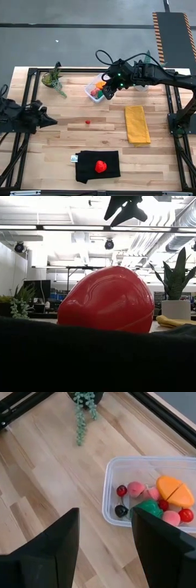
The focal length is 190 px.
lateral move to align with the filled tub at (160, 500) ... 12.2 centimetres to the right.
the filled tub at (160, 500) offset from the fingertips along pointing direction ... 23.3 centimetres.
